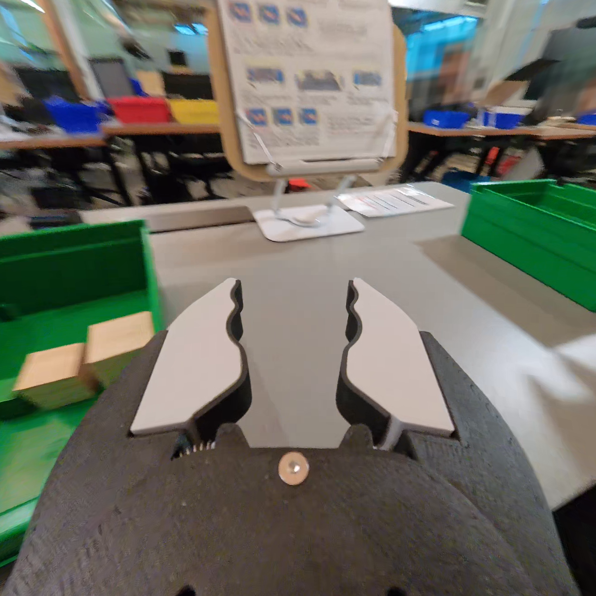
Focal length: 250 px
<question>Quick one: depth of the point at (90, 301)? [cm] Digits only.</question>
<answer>34.9</answer>
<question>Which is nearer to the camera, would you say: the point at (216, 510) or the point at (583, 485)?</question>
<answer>point at (216, 510)</answer>
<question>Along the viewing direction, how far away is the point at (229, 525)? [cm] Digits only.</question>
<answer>4.3</answer>
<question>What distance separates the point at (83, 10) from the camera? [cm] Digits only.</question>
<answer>412.3</answer>
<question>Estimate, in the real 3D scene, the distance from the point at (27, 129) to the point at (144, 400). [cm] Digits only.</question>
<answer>213.7</answer>
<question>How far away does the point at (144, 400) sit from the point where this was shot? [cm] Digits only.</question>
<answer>6.7</answer>
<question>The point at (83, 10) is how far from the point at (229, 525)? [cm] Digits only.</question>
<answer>720.1</answer>
